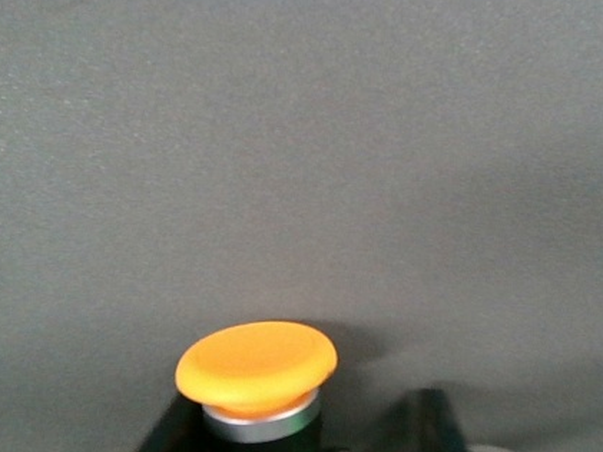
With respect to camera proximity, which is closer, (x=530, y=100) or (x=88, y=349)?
(x=530, y=100)

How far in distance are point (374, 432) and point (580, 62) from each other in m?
0.118

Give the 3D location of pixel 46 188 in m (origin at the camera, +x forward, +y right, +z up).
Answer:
(0.158, -0.071, 0.011)

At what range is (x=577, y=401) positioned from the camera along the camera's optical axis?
6.04 inches

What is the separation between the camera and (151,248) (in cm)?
15.8

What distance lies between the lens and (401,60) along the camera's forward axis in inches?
5.70

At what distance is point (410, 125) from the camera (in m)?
0.147

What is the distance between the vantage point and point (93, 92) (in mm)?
153

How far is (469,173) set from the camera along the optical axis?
0.147m

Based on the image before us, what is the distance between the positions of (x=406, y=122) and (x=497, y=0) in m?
0.039

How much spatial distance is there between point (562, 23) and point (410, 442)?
123 millimetres

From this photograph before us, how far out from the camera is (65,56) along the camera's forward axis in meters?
0.153

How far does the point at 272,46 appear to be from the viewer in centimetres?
14.7

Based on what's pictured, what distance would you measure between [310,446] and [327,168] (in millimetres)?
71

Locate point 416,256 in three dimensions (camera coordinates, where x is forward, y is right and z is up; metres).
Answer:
(0.152, 0.032, -0.009)

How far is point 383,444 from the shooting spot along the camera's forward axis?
0.160m

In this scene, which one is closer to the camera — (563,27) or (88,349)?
(563,27)

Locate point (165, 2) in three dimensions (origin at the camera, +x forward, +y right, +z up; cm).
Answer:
(14.8, -3.6, 5.9)

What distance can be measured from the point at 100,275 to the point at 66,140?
38 mm

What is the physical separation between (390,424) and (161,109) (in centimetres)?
11.0
